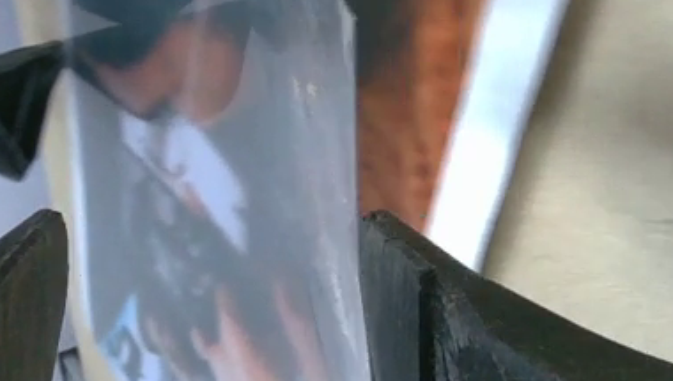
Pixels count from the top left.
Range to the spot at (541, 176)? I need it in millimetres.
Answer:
Roughly 174 millimetres.
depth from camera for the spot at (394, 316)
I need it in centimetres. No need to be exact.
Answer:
Roughly 12 centimetres.
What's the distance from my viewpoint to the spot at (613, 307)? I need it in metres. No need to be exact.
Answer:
Roughly 0.17 metres.
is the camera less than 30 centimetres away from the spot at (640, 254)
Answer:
Yes.
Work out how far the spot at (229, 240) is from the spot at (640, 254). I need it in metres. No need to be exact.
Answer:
Roughly 0.18 metres.
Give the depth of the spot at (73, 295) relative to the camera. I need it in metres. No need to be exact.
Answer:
Roughly 0.58 metres.
